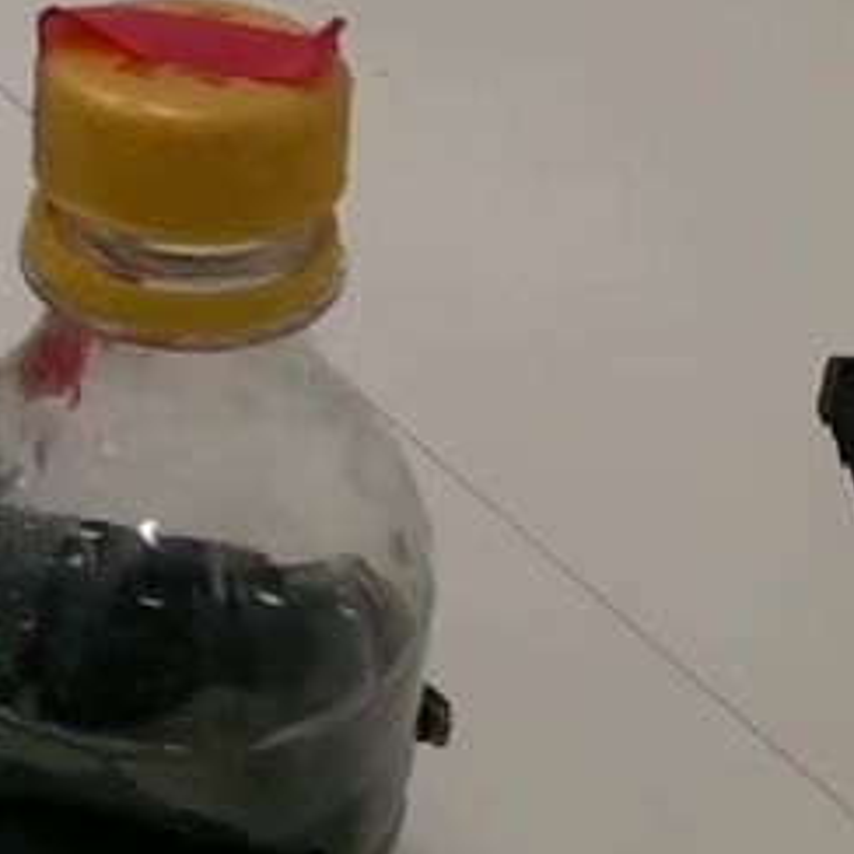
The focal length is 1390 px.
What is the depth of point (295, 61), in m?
0.11
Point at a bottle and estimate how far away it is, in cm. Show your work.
Position in the image: (159, 579)
Edge pixels: (107, 807), (339, 25)
Size in pixels = sqrt((339 - 107)^2 + (807 - 25)^2) = 816 px
True size ≈ 7.6 cm
Distance = focal length * true size / size in pixels = 1390 * 7.6 / 816 = 12.9 cm
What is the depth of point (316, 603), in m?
0.13
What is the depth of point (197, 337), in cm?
12.1
